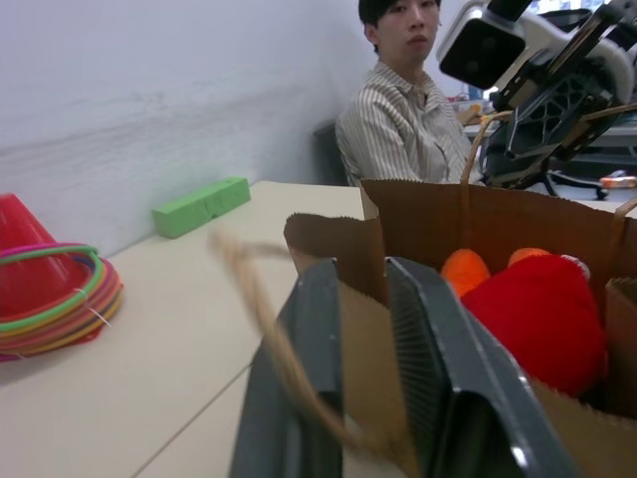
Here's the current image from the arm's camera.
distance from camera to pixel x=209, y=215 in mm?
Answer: 748 mm
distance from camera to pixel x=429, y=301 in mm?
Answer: 72 mm
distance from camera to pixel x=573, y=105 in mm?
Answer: 203 mm
